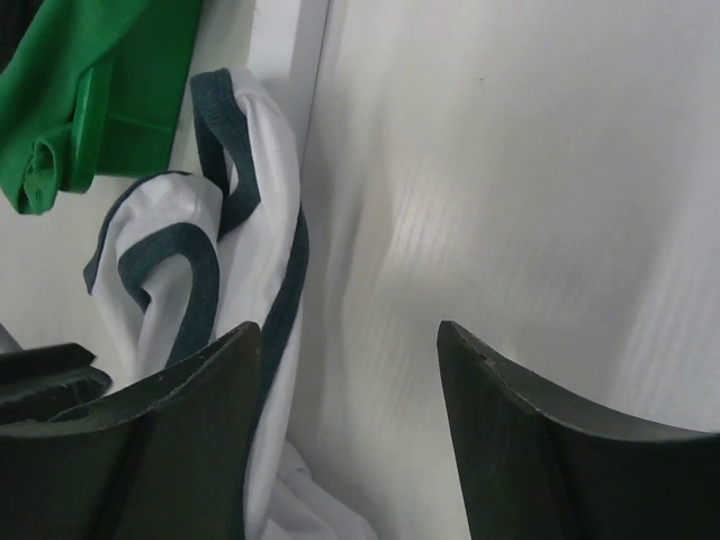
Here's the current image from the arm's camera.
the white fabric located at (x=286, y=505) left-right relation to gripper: Left.
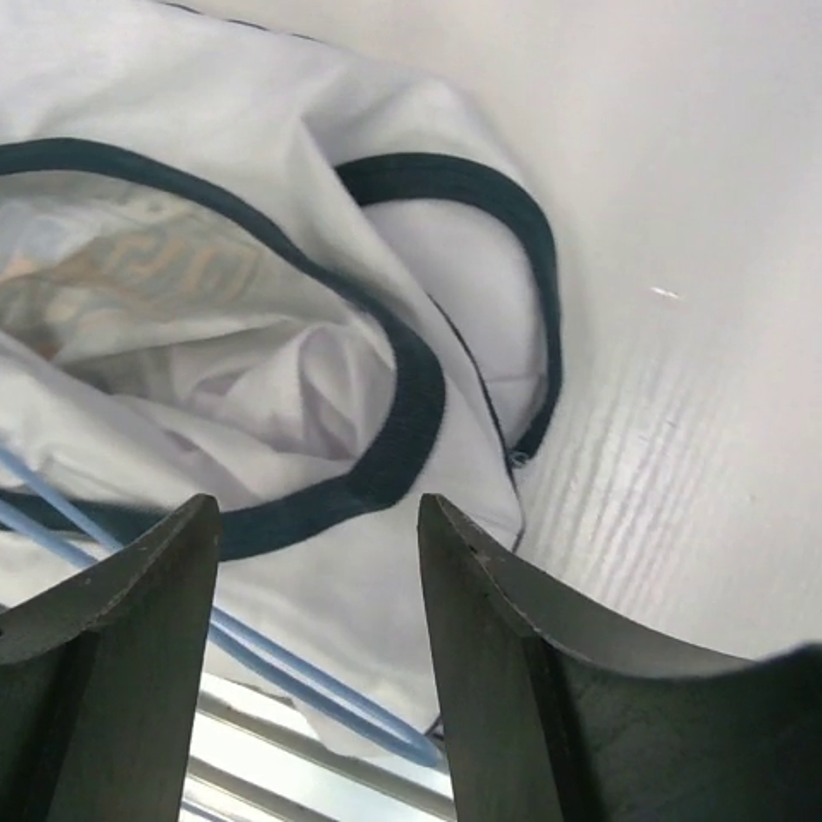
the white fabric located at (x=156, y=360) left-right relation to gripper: Left.
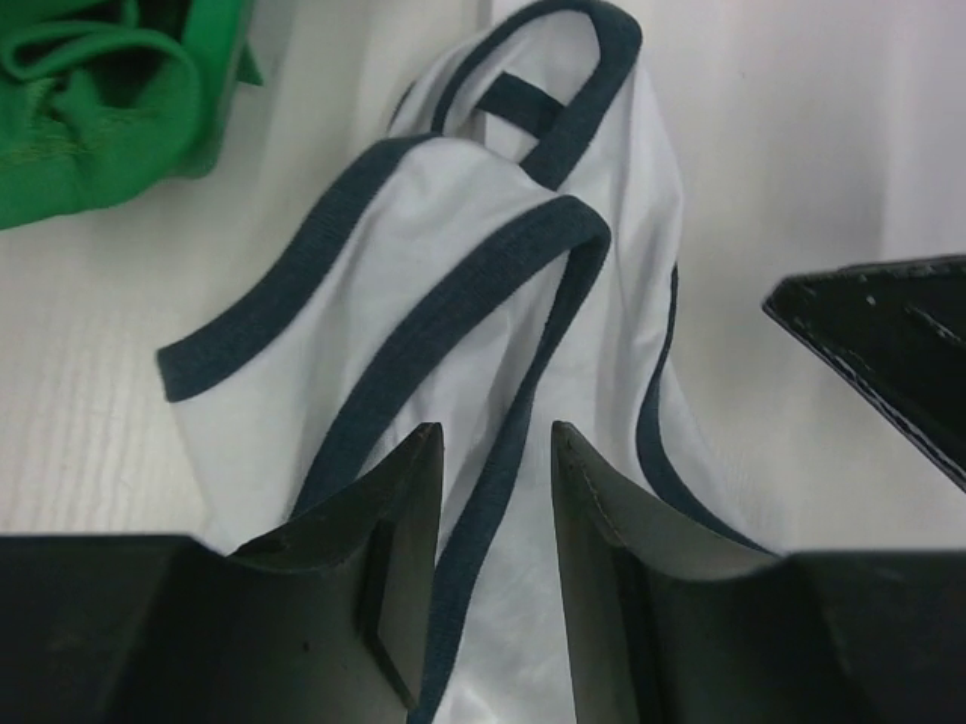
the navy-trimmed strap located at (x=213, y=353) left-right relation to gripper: Left.
